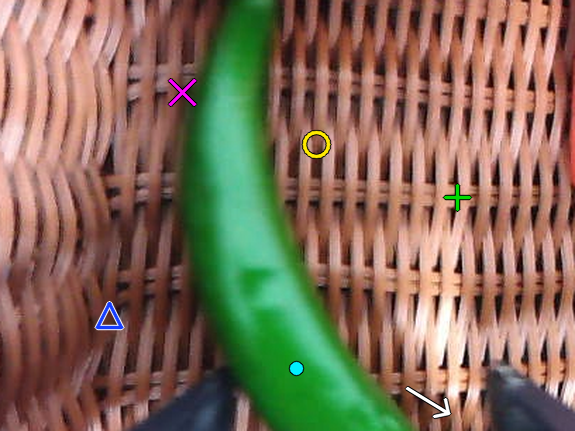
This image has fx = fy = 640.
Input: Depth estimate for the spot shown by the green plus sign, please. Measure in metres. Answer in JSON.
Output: {"value_m": 0.153}
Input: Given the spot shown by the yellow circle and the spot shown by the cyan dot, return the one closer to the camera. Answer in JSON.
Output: {"value": "spot shown by the cyan dot"}
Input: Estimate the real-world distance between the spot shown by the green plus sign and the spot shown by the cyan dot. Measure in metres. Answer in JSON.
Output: {"value_m": 0.062}
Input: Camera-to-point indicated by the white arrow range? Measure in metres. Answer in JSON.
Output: {"value_m": 0.151}
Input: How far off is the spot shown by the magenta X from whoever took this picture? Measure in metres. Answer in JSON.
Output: {"value_m": 0.146}
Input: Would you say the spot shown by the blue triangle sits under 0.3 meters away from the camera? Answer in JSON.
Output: {"value": true}
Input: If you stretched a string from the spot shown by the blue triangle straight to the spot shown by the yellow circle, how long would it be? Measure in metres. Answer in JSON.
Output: {"value_m": 0.059}
